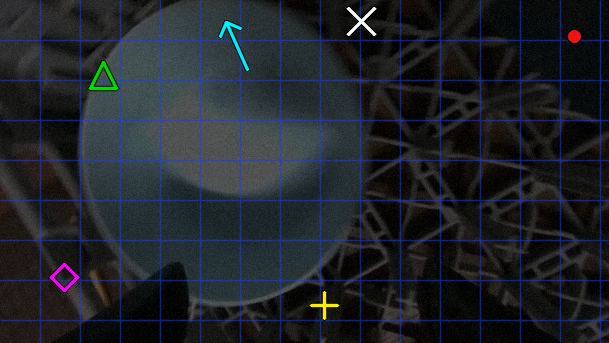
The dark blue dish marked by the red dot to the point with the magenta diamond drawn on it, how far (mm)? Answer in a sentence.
The real-world distance between the dark blue dish marked by the red dot and the point with the magenta diamond drawn on it is approximately 277 mm.
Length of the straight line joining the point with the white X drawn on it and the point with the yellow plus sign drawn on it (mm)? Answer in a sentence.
The actual distance between the point with the white X drawn on it and the point with the yellow plus sign drawn on it is close to 191 mm.
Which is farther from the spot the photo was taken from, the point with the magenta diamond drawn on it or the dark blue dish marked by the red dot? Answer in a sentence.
Between the point with the magenta diamond drawn on it and the dark blue dish marked by the red dot, the one lying at greater depth is the point with the magenta diamond drawn on it.
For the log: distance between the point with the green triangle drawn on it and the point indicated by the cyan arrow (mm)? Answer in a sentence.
A string stretched from the point with the green triangle drawn on it to the point indicated by the cyan arrow would measure 55 mm.
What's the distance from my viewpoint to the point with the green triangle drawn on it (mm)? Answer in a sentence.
The point with the green triangle drawn on it has a depth from the camera of 138 mm.
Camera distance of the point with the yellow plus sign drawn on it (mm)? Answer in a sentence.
Measured from the camera, the point with the yellow plus sign drawn on it is 224 mm away.
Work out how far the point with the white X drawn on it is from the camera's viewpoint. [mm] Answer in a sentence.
Seen from the camera, the point with the white X drawn on it lies at a depth of 237 mm.
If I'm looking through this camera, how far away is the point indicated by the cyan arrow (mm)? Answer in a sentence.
Measured from the camera, the point indicated by the cyan arrow is 142 mm away.
